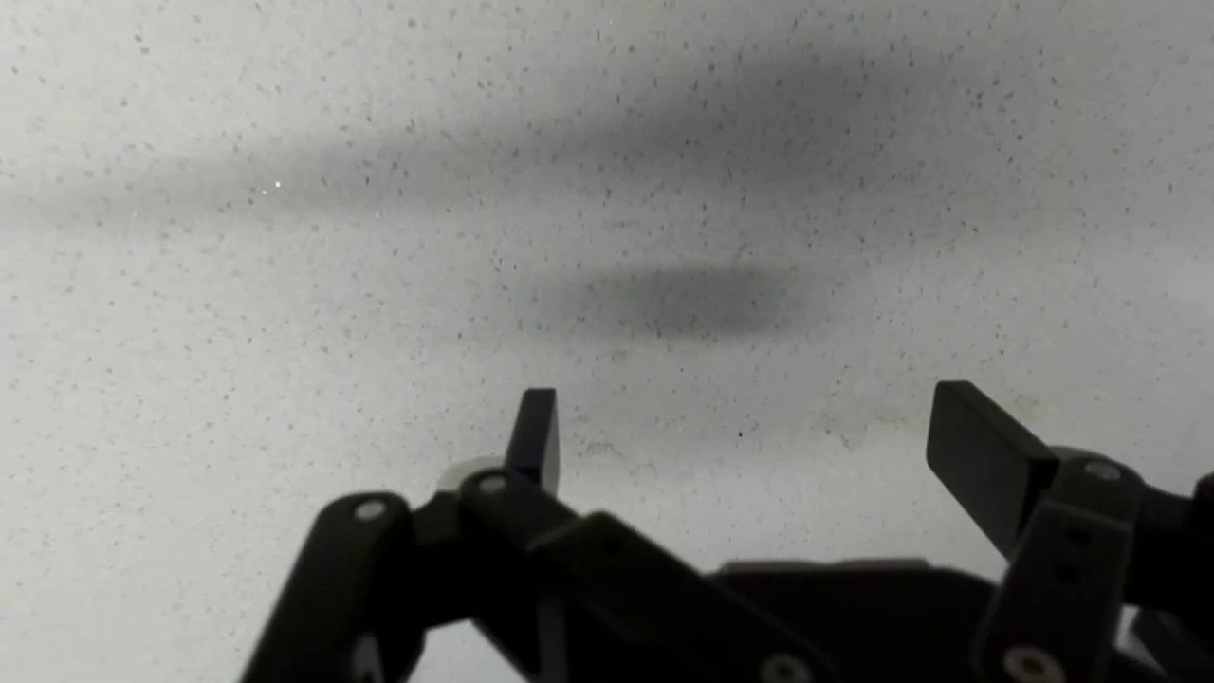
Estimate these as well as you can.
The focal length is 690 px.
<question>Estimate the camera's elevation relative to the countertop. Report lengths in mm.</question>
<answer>Around 301 mm.</answer>
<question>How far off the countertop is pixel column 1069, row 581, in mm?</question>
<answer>Around 252 mm.</answer>
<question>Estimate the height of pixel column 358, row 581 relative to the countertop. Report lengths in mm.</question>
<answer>Around 235 mm.</answer>
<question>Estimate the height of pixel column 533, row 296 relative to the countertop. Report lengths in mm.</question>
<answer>Around 0 mm.</answer>
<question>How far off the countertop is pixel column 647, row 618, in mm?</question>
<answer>Around 250 mm.</answer>
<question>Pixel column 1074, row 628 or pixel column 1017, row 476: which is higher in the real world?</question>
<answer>Pixel column 1074, row 628.</answer>
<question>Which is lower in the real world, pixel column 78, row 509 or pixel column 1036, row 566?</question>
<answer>Pixel column 78, row 509.</answer>
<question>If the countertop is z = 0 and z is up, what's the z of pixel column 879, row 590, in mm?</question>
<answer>Around 245 mm.</answer>
